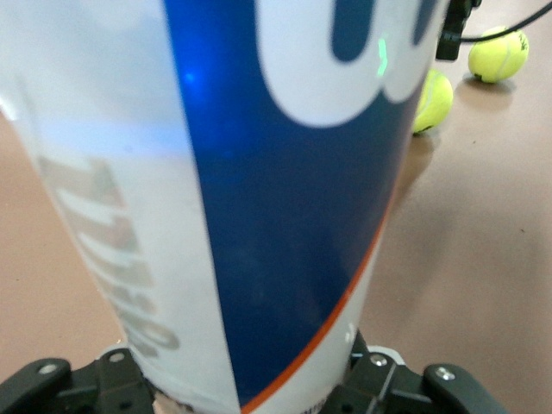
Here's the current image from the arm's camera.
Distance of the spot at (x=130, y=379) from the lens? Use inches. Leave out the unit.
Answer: 3.8
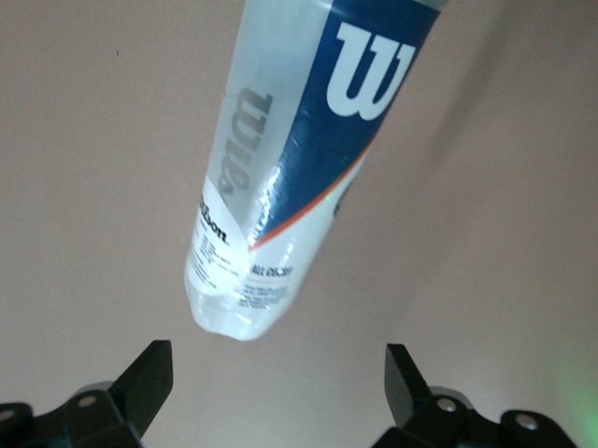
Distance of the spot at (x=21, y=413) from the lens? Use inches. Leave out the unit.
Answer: 4.0
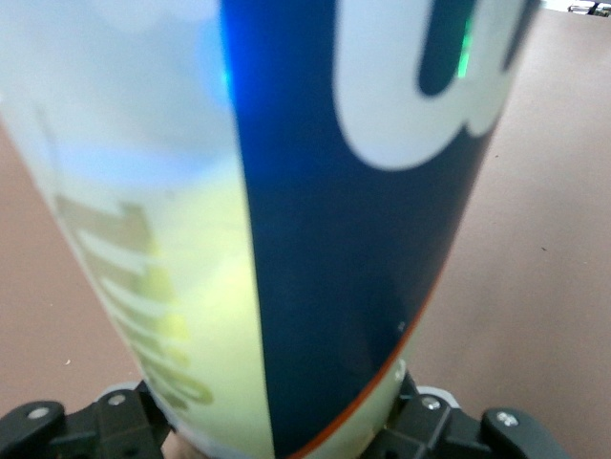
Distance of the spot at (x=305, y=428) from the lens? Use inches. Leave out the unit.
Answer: 3.1
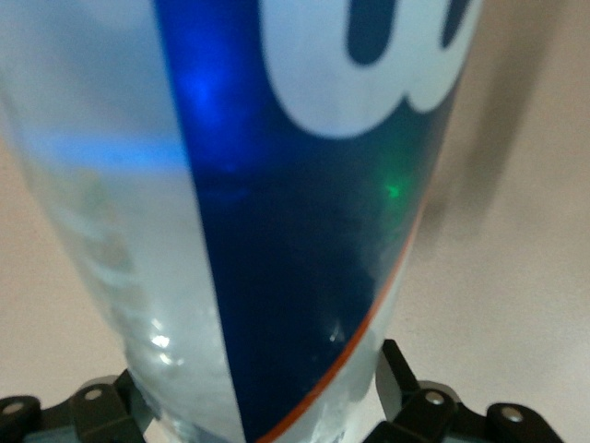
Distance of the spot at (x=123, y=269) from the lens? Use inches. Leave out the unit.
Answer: 5.4
